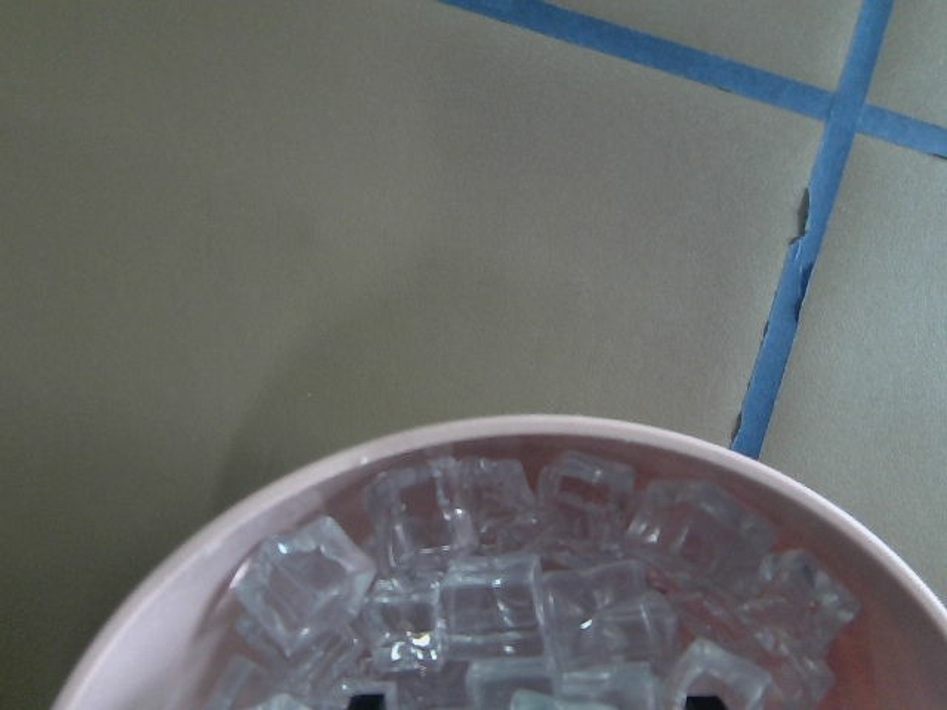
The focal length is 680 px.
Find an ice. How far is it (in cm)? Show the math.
Pixel: (491, 599)
Endpoints: (443, 609), (540, 603)
Apparent span = √((540 - 443)² + (609 - 603)²) = 97 px
Physical span ≈ 2.4 cm
Depth = focal length · physical span / apparent span = 680 · 2.4 / 97 = 16.8 cm
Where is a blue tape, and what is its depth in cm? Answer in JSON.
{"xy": [853, 96], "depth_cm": 22.9}
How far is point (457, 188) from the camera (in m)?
0.226
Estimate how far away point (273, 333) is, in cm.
22.5
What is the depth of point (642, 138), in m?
0.228
